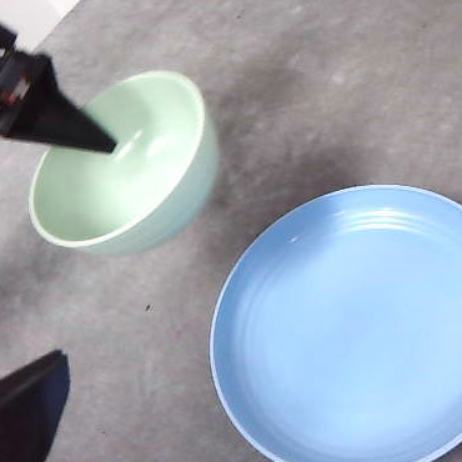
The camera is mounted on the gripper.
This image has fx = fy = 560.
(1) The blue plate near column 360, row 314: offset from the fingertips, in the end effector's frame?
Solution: Right: 5.6 cm, then down: 11.3 cm, then forward: 22.3 cm
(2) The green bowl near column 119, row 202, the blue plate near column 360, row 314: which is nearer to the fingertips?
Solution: The blue plate
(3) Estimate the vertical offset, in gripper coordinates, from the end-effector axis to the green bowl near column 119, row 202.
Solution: Down: 6.1 cm
